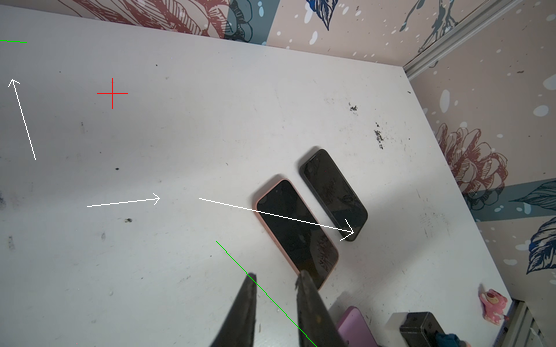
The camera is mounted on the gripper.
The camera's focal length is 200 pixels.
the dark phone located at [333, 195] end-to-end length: 150 mm
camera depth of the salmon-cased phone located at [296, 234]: 285 mm
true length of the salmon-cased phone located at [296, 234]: 146 mm
